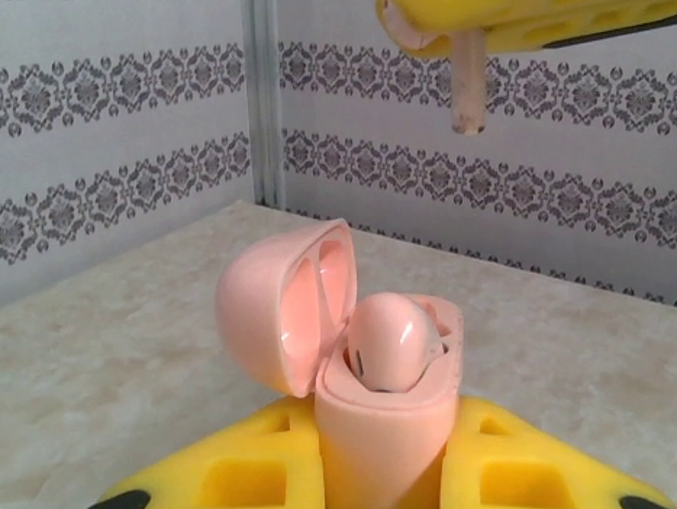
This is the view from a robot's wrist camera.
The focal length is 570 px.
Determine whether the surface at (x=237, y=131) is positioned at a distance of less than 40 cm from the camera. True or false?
False

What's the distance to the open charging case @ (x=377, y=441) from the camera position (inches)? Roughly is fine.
Close to 3 in.

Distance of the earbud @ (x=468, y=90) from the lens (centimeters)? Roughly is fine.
Its depth is about 10 cm.

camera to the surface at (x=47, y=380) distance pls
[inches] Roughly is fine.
Roughly 20 in from the viewpoint.

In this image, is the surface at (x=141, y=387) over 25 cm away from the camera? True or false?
True

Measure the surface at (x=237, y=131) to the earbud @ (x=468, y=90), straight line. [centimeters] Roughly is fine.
~82 cm

